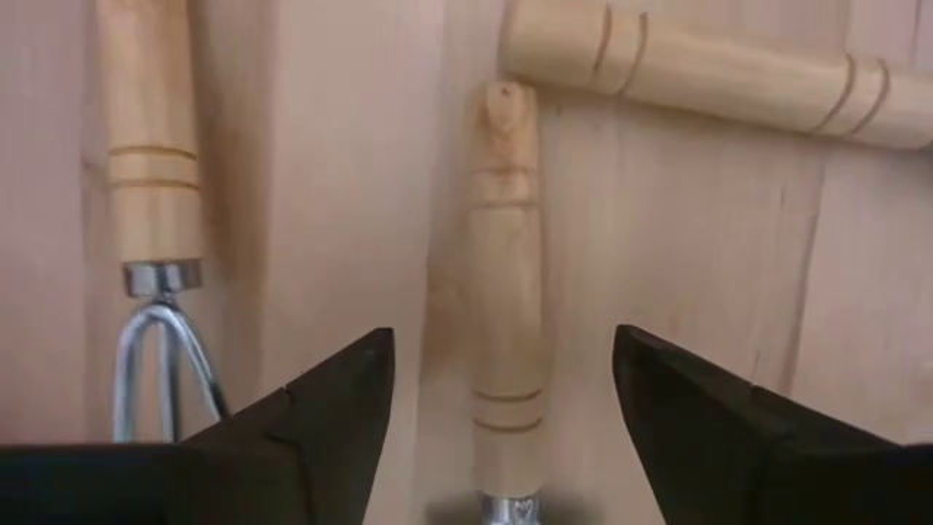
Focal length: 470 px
In the wrist camera image, the vertical offset of the pale turned wooden tool handle at 510,359 from the gripper's pointing line is 0.3 centimeters down.
